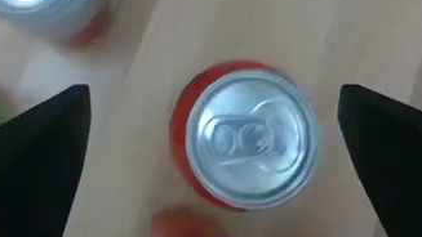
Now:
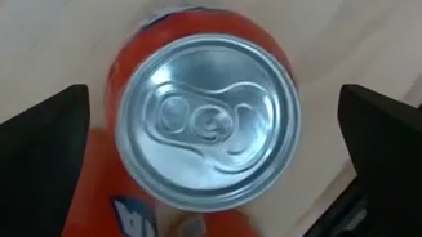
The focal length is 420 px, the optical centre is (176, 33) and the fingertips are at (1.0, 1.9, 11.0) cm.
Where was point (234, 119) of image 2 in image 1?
[268, 129]
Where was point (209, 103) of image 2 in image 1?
[247, 123]
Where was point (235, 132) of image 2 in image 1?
[272, 139]
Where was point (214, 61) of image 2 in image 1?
[241, 92]
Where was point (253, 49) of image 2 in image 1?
[265, 77]
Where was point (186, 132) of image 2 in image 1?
[238, 148]
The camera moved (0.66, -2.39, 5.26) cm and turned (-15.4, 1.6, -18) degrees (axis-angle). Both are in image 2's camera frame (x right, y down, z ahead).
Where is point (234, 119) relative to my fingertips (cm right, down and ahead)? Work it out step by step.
In image 1: (268, 129)
Lens distortion: small
Corrected for the turn = (268, 129) rotated by (15.4, -1.6, 18) degrees = (238, 37)
Shift in y = 37 - 119 = -82 px
Pixels from centre = 37 - 33 = 4 px
Depth = (focal length * move down - pixels from centre * move ahead) / shift = (420 * (-2.39) - 4 * 5.26) / (-82) = (-1003.8 - 21.04) / (-82) = -1024.84 / (-82) = 12.5 cm
Right of the camera = (x - centre x) * depth / focal length = (234 - 176) * 12.5 / 420 = 1.7 cm
Down from the camera = (y - centre y) * depth / focal length = (119 - 33) * 12.5 / 420 = 2.6 cm
From the fingertips = (right, down, depth) - fingertips = (1.7, 2.6, 12.5) - (1.0, 1.9, 11.0) = (0.7, 0.7, 1.5) cm
Between the fingers? maybe
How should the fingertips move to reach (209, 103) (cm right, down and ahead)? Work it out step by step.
In image 1: (247, 123)
Lens distortion: small
Corrected for the turn = (247, 123) rotated by (15.4, -1.6, 18) degrees = (220, 26)
Shift in y = 26 - 103 = -77 px
Pixels from centre = 26 - 33 = -7 px
Depth = (focal length * move down - pixels from centre * move ahead) / shift = (420 * (-2.39) - (-7) * 5.26) / (-77) = (-1003.8 - (-36.82)) / (-77) = -966.98 / (-77) = 12.6 cm
Right of the camera = (x - centre x) * depth / focal length = (209 - 176) * 12.6 / 420 = 1.0 cm
Down from the camera = (y - centre y) * depth / focal length = (103 - 33) * 12.6 / 420 = 2.1 cm
From the fingertips = (right, down, depth) - fingertips = (1.0, 2.1, 12.6) - (1.0, 1.9, 11.0) = (0.0, 0.2, 1.6) cm
Between the fingers? maybe
